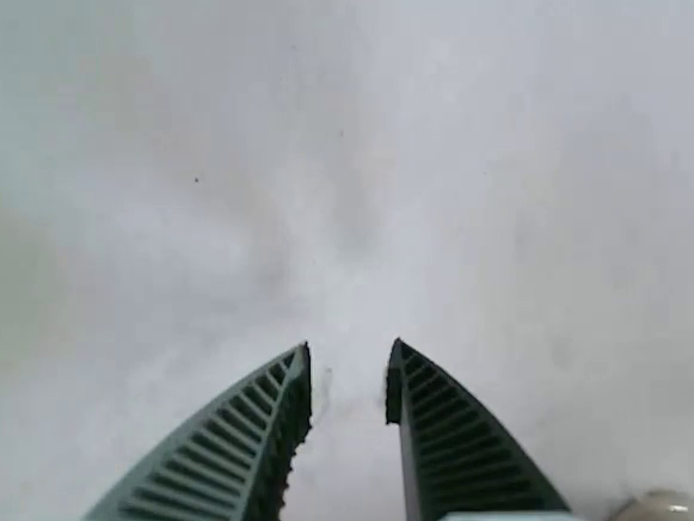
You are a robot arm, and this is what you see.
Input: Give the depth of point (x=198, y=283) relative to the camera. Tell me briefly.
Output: Point (x=198, y=283) sits about 17 centimetres away.
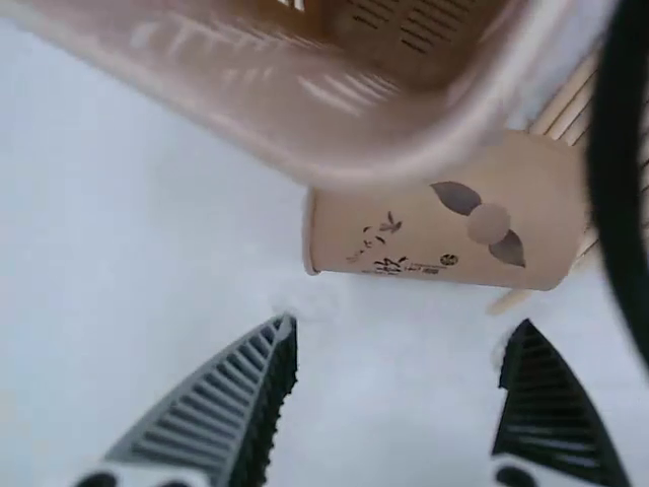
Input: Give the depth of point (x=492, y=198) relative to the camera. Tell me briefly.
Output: Point (x=492, y=198) sits about 14 centimetres away.
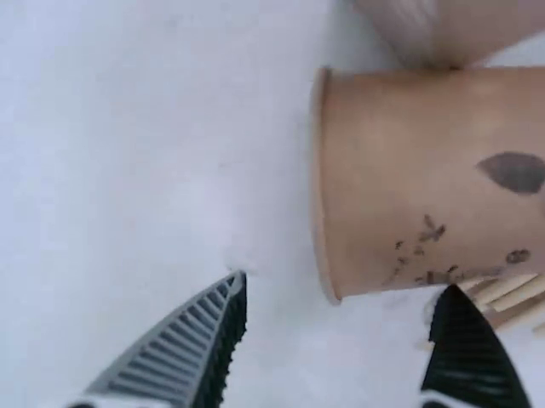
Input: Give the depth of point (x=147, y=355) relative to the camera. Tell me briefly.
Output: Point (x=147, y=355) sits about 9 centimetres away.
